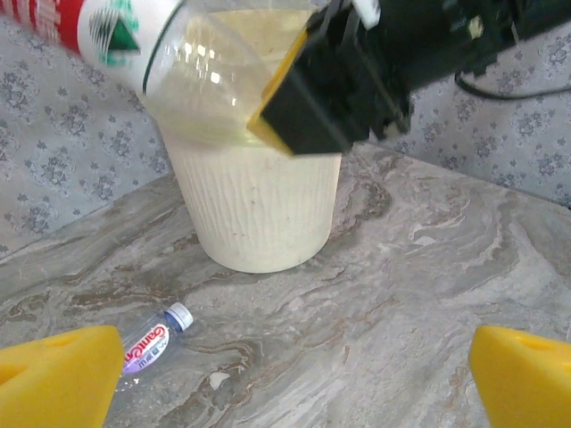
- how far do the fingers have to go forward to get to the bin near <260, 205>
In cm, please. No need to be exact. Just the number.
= 31
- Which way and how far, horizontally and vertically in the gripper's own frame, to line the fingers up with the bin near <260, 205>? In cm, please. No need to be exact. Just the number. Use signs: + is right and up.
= [-4, -10]
